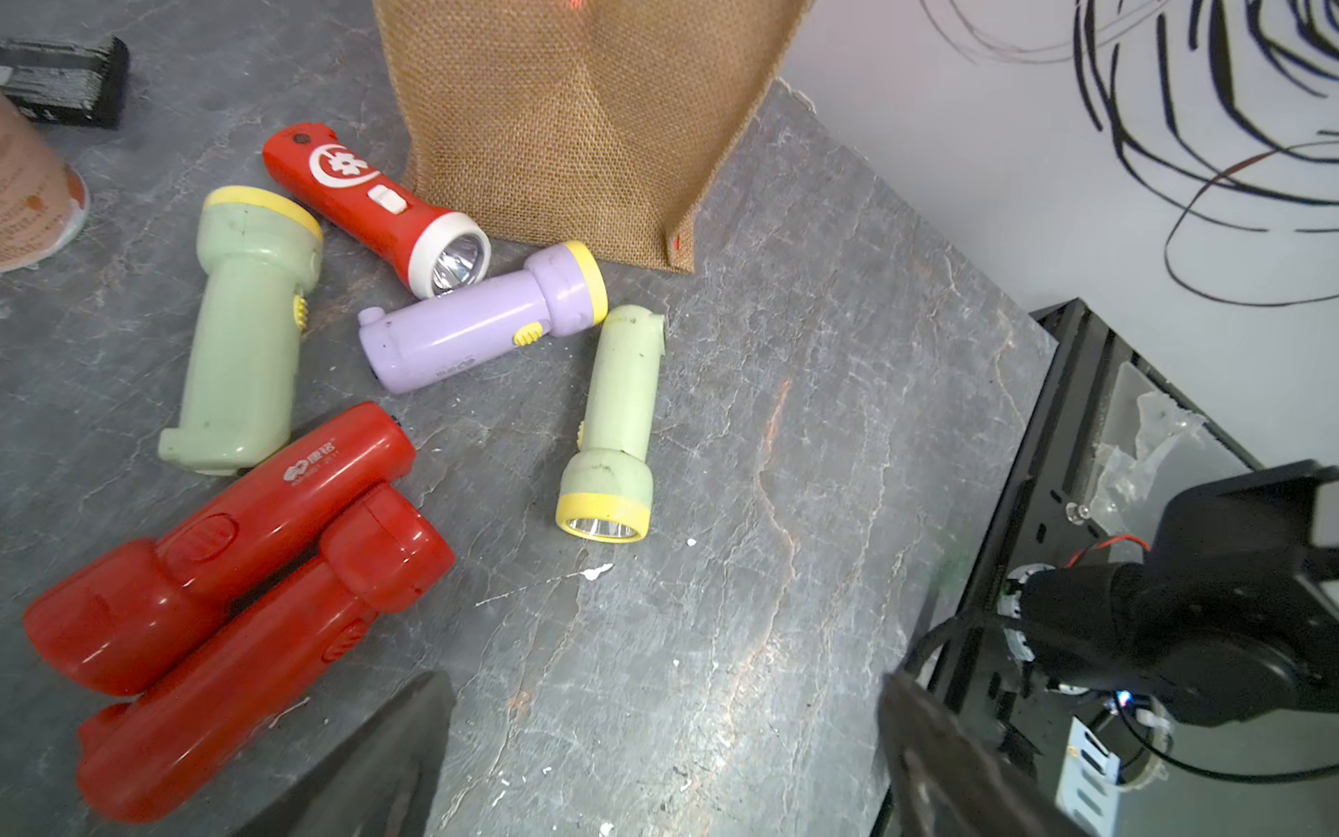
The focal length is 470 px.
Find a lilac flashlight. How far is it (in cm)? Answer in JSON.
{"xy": [425, 341], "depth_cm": 22.6}
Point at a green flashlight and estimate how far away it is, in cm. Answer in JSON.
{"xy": [607, 478], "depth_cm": 21.7}
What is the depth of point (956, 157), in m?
0.432
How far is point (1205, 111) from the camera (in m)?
0.327
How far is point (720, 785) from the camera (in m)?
0.227
